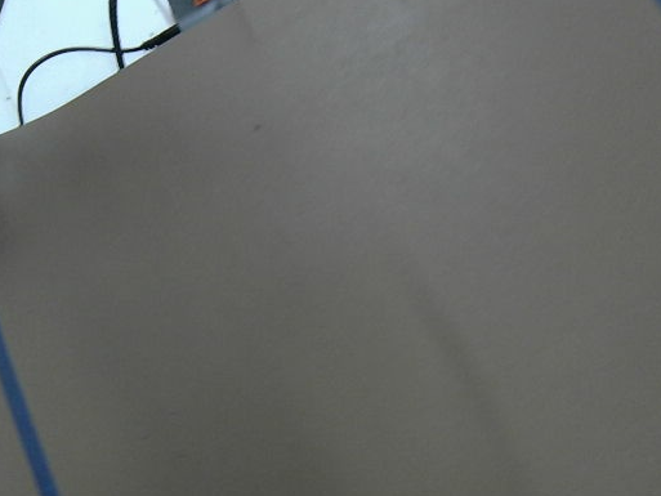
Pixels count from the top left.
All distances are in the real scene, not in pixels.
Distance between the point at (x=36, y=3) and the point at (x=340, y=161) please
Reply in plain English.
35.7 cm
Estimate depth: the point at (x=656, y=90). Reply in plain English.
I'd say 30.0 cm.
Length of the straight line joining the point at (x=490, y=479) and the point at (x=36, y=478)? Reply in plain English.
Close to 23.0 cm.
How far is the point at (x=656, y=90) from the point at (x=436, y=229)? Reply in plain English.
Looks like 12.8 cm.
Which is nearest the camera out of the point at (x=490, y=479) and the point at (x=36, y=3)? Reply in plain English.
That would be the point at (x=490, y=479).
